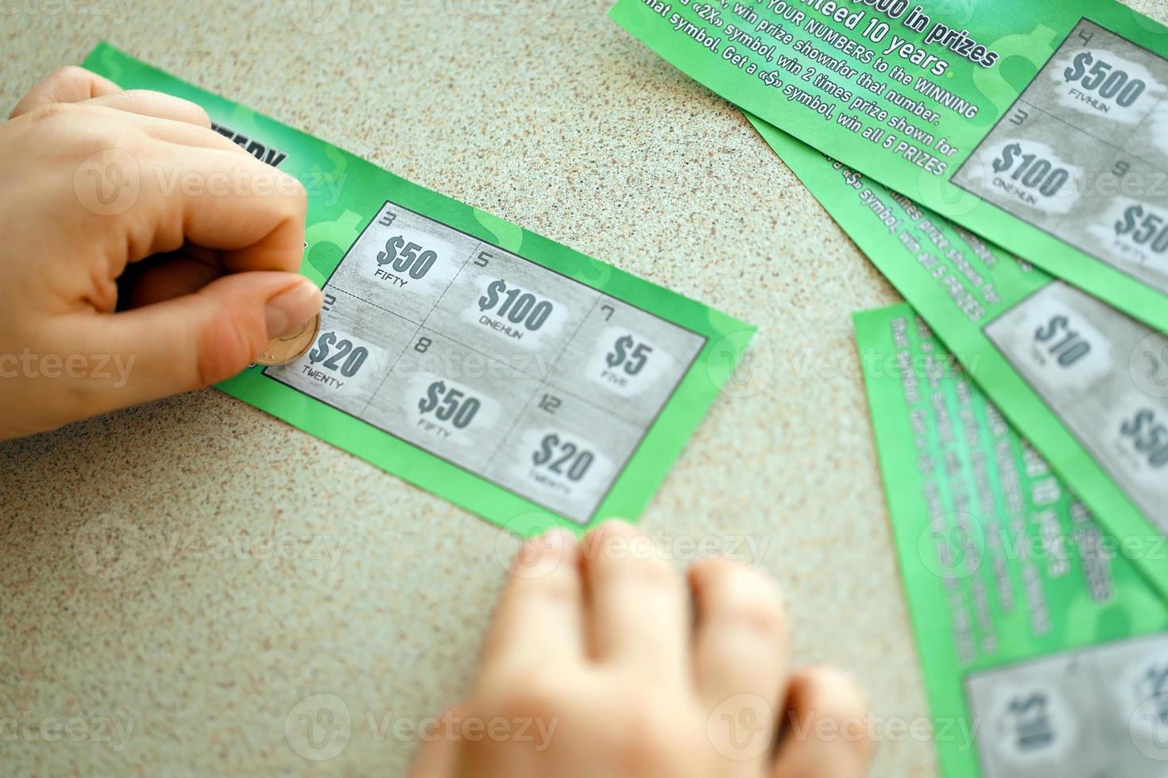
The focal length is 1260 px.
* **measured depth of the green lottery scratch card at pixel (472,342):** 27 cm
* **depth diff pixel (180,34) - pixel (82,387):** 7 cm
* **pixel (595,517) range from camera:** 25 cm
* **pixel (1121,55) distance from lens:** 27 cm
